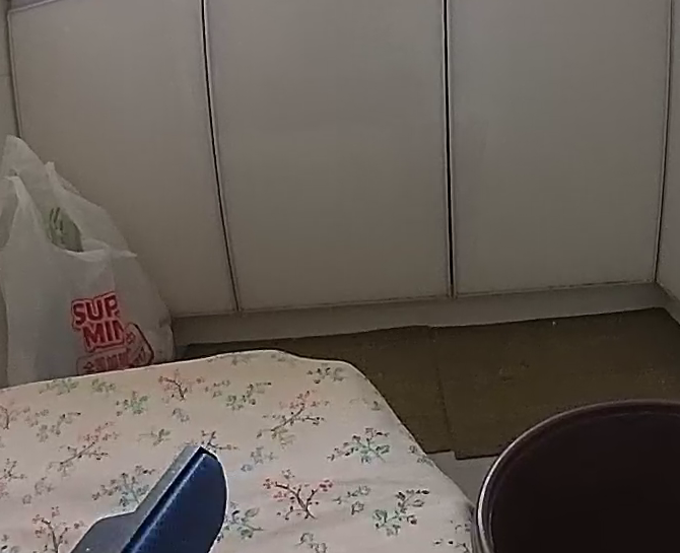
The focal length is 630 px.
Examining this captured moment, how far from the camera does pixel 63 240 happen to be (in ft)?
3.210

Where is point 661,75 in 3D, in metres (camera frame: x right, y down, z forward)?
(0.554, -0.364, 0.965)

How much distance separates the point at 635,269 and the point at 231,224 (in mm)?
767

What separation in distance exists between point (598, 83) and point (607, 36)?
8.8 centimetres

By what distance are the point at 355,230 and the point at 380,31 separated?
1.145ft

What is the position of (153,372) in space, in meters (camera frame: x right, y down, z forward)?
(-0.204, 0.101, 0.654)

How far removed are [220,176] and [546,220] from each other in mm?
589

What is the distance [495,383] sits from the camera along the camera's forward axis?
1012 mm

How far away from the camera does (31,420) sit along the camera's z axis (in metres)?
0.589

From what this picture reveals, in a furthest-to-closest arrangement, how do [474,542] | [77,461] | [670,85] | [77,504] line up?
1. [670,85]
2. [77,461]
3. [77,504]
4. [474,542]

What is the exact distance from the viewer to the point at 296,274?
1.155 metres

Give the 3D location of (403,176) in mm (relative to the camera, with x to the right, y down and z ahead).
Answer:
(107, -173, 1070)

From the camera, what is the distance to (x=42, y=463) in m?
0.519

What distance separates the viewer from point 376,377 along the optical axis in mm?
1078

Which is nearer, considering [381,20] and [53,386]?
[53,386]

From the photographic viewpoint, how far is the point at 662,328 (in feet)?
3.609

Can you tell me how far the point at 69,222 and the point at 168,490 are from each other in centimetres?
100.6

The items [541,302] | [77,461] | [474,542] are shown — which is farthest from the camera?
[541,302]

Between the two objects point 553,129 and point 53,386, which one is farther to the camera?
point 553,129

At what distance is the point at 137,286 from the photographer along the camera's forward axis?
105.5 centimetres

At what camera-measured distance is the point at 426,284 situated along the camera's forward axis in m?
1.150

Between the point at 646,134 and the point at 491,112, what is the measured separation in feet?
0.950

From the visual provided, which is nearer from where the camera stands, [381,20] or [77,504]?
[77,504]
